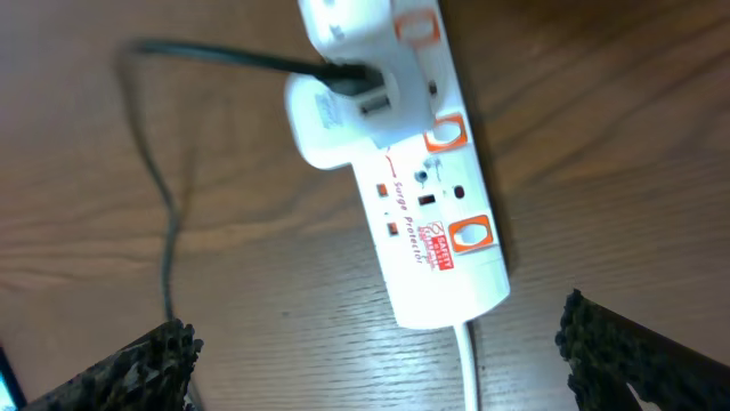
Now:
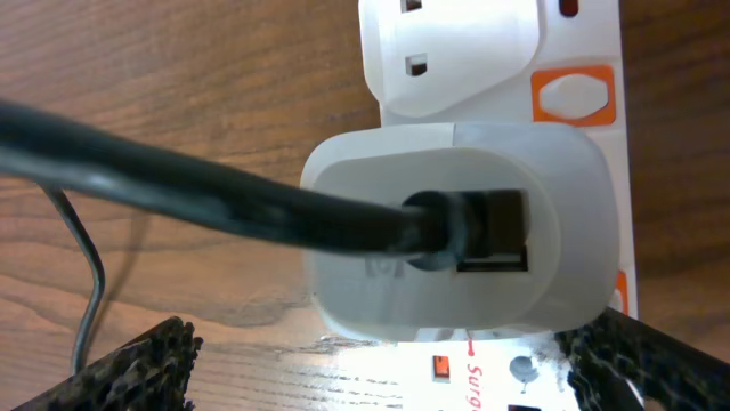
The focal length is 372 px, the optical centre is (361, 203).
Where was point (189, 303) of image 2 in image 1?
[234, 216]
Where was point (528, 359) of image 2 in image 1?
[421, 169]
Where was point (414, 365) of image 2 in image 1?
[369, 193]
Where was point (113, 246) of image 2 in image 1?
[174, 195]
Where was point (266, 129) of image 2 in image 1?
[260, 92]
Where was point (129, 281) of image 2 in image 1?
[189, 216]
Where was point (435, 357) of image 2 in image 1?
[378, 185]
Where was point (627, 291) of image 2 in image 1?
[465, 127]
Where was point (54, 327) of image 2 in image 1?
[143, 265]
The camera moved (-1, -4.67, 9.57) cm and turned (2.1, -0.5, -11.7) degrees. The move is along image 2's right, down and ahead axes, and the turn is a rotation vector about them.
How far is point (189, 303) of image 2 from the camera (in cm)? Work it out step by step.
In image 1: (234, 216)
Lens distortion: small
Without the rotation = (234, 216) rotated by (-2.1, 0.5, 11.7) degrees = (236, 204)
Shift in y = 204 − 303 = -99 px
Pixels from centre = 204 − 203 = 1 px
Depth = (focal length × move down − pixels from centre × move ahead) / shift = (372 × (-4.67) − 1 × 9.57) / (-99) = (-1737.24 − 9.57) / (-99) = -1746.81 / (-99) = 17.6 cm
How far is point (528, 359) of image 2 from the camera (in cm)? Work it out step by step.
In image 1: (421, 169)
Lens distortion: small
Without the rotation = (421, 169) rotated by (-2.1, 0.5, 11.7) degrees = (428, 196)
Shift in y = 196 − 359 = -163 px
Pixels from centre = 196 − 203 = -7 px
Depth = (focal length × move down − pixels from centre × move ahead) / shift = (372 × (-4.67) − (-7) × 9.57) / (-163) = (-1737.24 − (-66.99)) / (-163) = -1670.25 / (-163) = 10.2 cm
